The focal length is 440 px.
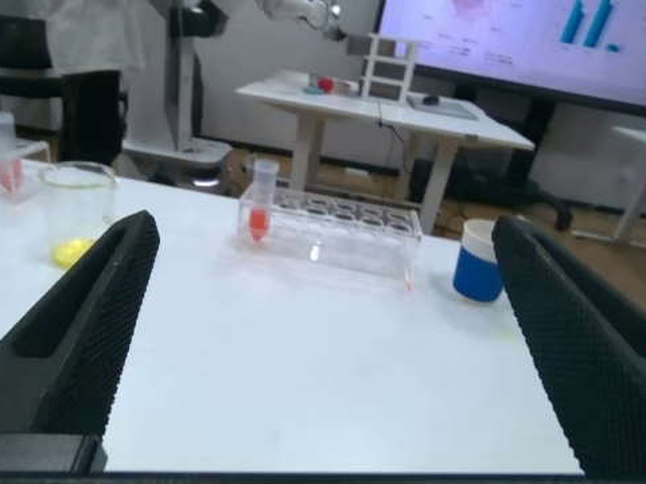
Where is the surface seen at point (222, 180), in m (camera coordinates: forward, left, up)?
(2.440, 0.569, 0.346)

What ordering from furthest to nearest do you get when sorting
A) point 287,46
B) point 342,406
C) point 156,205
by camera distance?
point 287,46 → point 156,205 → point 342,406

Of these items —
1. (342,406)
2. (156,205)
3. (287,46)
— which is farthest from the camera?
(287,46)

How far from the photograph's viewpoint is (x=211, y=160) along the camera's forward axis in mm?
2304

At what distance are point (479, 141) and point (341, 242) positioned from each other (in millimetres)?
1323

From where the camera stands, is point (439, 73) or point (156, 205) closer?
point (156, 205)

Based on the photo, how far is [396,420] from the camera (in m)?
0.383

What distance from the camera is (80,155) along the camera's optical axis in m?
1.704

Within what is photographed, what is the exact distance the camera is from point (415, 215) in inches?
24.89

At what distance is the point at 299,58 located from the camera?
333.9cm

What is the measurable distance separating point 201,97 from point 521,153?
2.348 meters

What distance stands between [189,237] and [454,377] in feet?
1.279

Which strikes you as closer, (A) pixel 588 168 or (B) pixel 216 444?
(B) pixel 216 444

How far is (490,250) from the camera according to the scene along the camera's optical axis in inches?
21.09

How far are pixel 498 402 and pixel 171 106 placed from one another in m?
2.200

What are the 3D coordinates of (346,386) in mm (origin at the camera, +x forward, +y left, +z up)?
(408, -21, -135)

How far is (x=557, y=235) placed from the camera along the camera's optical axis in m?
2.946

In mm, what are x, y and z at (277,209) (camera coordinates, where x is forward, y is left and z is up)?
(622, 65, 47)

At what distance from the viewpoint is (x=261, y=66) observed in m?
3.385

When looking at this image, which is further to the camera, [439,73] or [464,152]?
[464,152]

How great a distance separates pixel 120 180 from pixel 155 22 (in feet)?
5.412

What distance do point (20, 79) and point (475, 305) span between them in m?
3.102

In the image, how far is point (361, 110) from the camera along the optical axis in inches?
71.10
